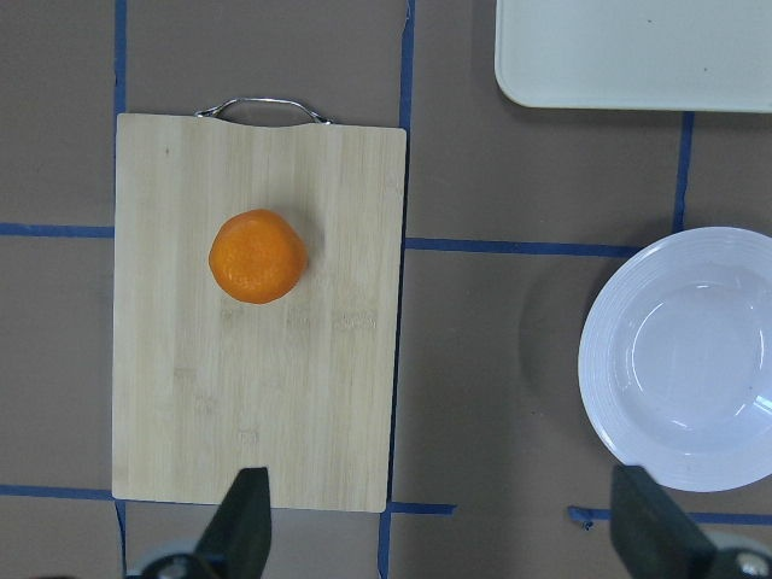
If you guide a person facing the camera toward the round plate at 677,367 by clock directions, with 12 straight ahead, is it closer to 3 o'clock or 9 o'clock?
9 o'clock.
Pushing it toward the image centre, which direction does the round plate at 677,367 go: right or left?
Left.
If the image were rotated 180 degrees, which side would the bamboo cutting board at 229,385 be on, left or right?
Right.
